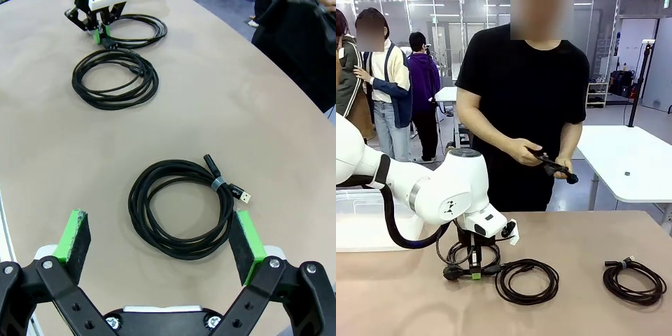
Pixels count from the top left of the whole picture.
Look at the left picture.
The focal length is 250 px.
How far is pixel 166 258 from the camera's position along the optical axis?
29.8 cm

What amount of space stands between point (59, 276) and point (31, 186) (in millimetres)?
300

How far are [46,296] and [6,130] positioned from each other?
0.39 meters

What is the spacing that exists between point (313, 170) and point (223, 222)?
0.20m

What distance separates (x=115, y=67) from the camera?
463 mm

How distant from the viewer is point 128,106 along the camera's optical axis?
0.41m

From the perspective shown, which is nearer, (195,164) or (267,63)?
(195,164)

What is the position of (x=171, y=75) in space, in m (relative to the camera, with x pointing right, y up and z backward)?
(0.008, 0.175, -0.458)

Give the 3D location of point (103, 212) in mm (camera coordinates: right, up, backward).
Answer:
(-85, -59, -321)

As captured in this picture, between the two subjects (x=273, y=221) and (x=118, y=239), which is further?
(x=273, y=221)

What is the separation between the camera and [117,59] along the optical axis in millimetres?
472

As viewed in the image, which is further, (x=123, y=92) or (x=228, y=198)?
(x=123, y=92)

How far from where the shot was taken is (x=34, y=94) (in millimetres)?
421

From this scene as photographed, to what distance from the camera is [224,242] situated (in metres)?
0.31

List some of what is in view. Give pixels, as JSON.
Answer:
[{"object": "coiled USB cable", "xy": [140, 210]}]

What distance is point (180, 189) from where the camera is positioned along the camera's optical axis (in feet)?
1.13

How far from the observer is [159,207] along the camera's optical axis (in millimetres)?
330

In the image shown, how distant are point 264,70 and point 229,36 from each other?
13.6 cm
